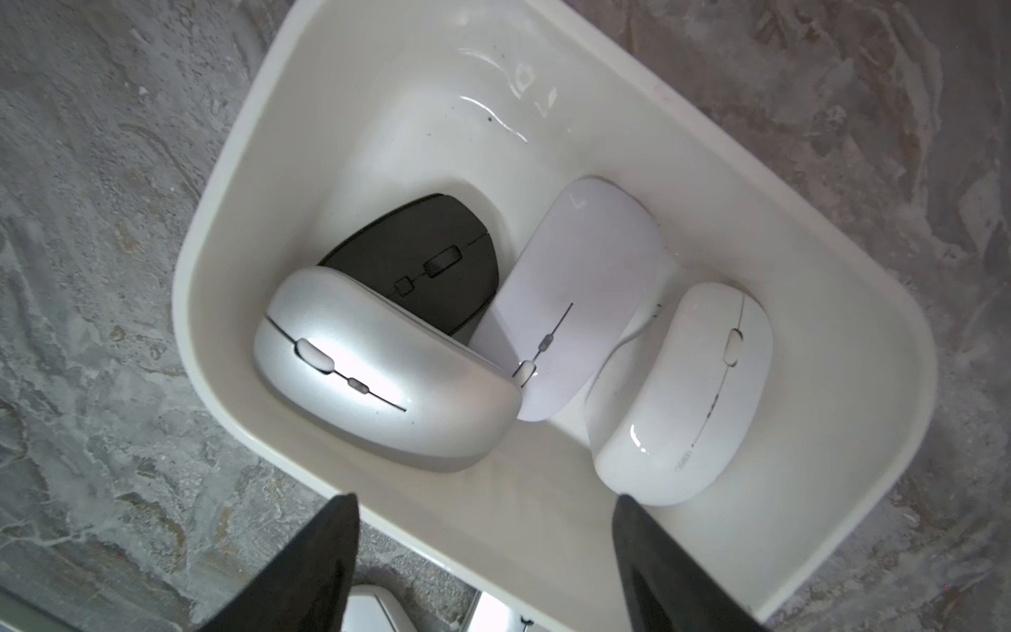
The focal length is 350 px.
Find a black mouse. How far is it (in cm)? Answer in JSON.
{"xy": [419, 255], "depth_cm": 15.0}
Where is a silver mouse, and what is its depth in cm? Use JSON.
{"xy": [408, 396], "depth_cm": 13.2}
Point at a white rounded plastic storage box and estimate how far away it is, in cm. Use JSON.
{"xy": [482, 101], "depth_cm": 16.1}
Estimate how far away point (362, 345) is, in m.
0.127
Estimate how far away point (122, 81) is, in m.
0.166
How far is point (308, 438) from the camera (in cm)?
12.9
